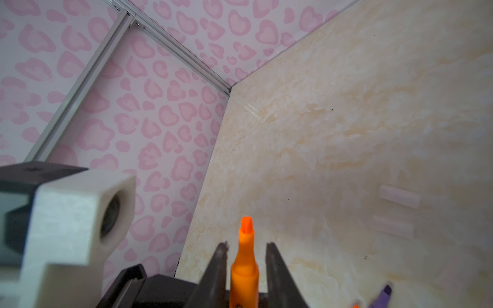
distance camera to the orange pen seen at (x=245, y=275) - 0.079 m
